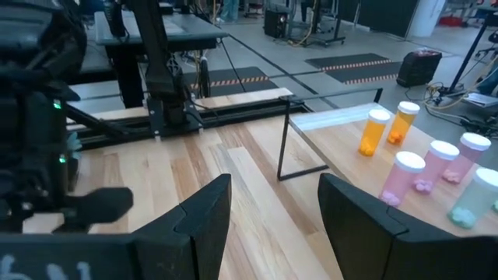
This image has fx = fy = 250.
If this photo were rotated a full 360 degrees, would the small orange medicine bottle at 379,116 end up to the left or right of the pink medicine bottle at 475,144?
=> Left
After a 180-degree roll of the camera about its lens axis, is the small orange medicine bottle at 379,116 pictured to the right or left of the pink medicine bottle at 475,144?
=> Right
